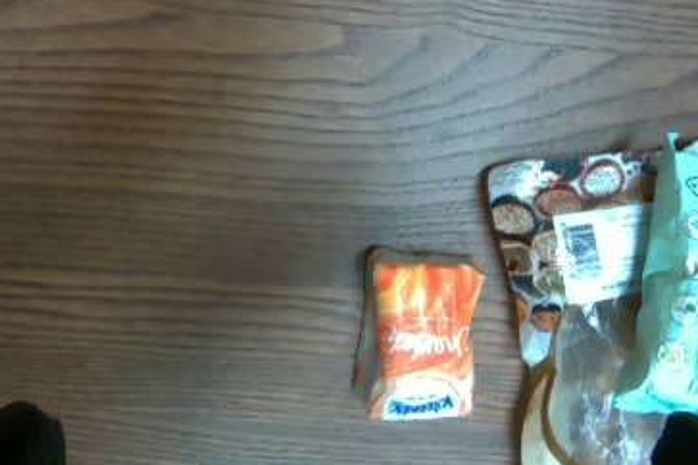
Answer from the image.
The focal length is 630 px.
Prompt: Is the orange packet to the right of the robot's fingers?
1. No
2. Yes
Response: 2

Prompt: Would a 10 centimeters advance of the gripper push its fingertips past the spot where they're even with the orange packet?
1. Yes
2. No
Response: 2

